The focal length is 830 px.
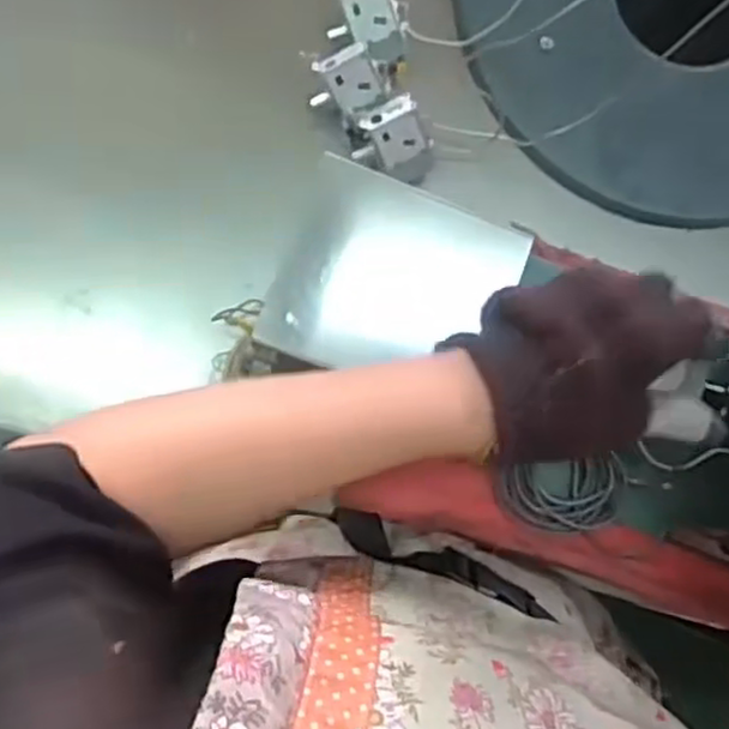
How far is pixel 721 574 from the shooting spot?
1.773 ft

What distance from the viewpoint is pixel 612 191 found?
555 mm

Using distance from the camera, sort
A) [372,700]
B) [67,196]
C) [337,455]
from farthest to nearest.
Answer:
[67,196], [337,455], [372,700]

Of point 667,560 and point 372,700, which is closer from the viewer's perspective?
point 372,700

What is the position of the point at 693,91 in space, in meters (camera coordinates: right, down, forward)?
(0.216, -0.178, 0.537)

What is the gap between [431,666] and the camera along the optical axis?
288mm

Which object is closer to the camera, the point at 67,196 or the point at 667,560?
the point at 667,560

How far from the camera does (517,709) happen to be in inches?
11.70

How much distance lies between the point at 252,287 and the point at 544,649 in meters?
0.355

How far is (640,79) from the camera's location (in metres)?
0.528

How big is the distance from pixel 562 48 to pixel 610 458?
10.50 inches

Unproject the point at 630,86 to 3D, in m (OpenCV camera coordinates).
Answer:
(0.171, -0.177, 0.525)

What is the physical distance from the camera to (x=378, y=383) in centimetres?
39.8

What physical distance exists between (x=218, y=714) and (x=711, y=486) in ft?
1.400

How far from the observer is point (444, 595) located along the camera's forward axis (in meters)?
0.412

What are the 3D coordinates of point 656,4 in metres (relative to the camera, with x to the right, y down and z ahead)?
(0.207, -0.253, 0.579)

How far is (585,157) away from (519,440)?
0.241 metres

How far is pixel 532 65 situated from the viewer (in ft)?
1.770

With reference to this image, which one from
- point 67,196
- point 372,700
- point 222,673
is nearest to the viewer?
point 222,673

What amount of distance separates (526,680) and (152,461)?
0.593 feet

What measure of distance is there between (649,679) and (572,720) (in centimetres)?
29.8

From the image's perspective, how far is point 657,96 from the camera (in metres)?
0.531

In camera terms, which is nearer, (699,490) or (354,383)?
(354,383)
